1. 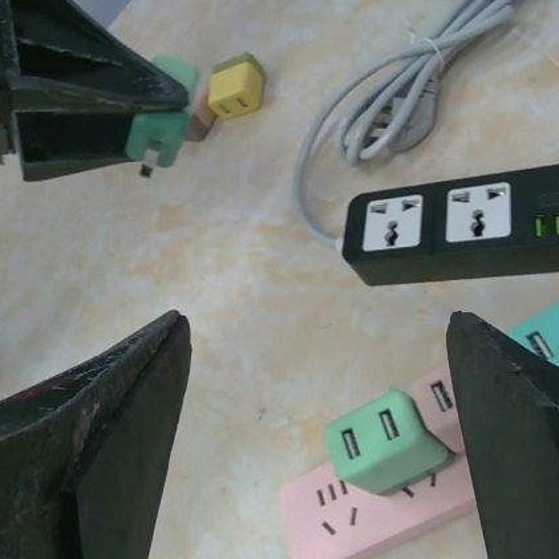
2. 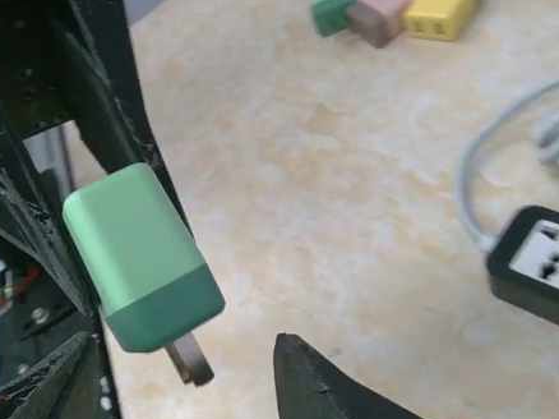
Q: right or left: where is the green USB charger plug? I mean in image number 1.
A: right
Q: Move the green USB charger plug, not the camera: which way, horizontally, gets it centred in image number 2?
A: right
